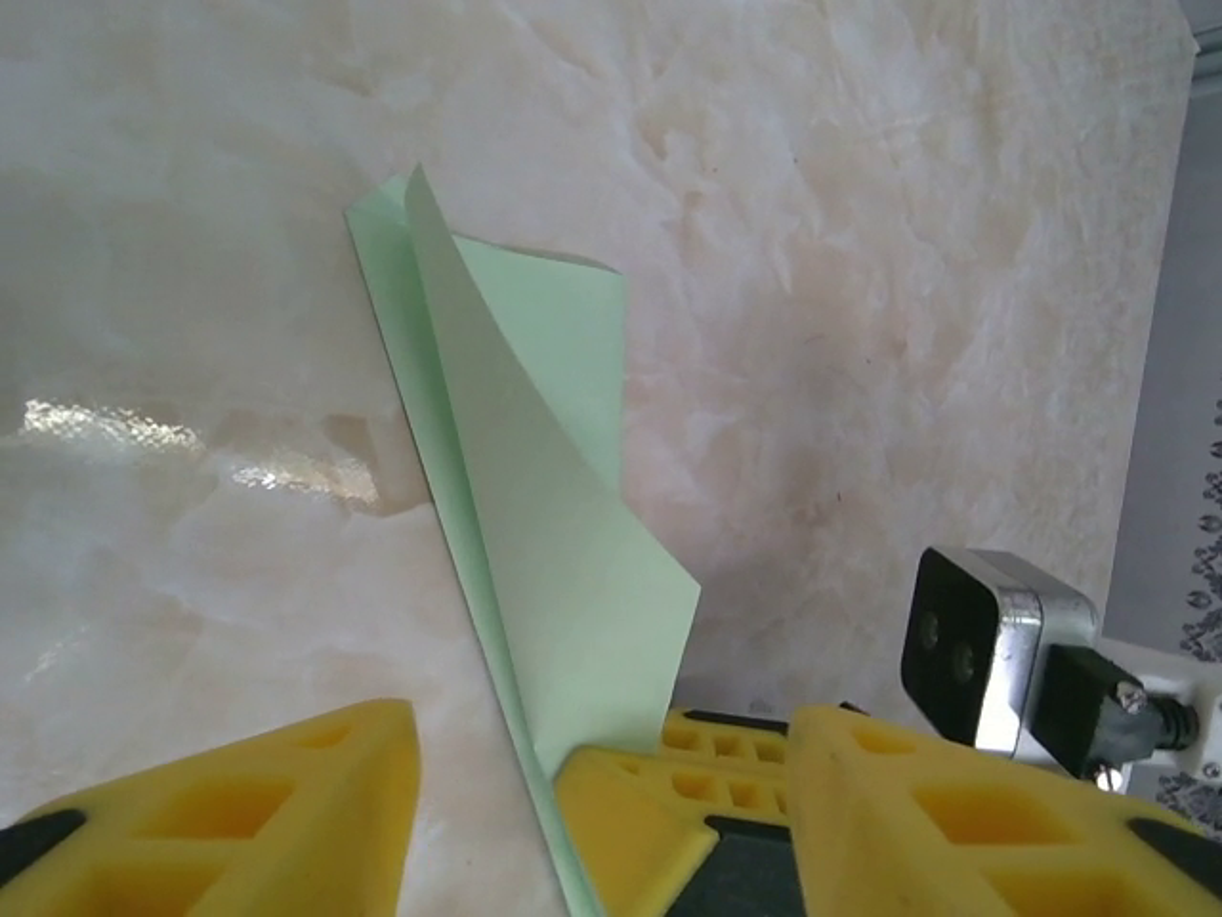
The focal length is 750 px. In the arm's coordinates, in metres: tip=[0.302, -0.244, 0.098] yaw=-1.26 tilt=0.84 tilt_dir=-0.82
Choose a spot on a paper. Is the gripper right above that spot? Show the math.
Paper: pixel (531, 564)
Where the gripper would land: (314, 592)
Offset right in the picture: about 0.039 m
Offset up in the picture: about 0.003 m
Picture right, in the arm's axes = (cos(yaw), sin(yaw)) = (cos(-1.26), sin(-1.26)) = (0.306, -0.952)
Picture up, in the arm's axes = (-sin(yaw), cos(yaw)) = (0.952, 0.306)
Move = offset right * picture right + offset up * picture up = 0.039 * (0.306, -0.952) + 0.003 * (0.952, 0.306) = (0.015, -0.036) m
Goal = tip + move = (0.302, -0.244) + (0.015, -0.036) = (0.317, -0.280) m
Length of the move = sqrt(0.015^2 + (-0.036)^2) = 0.039 m
Lined up (within 0.02 m)? 0.039 >= 0.02, so no
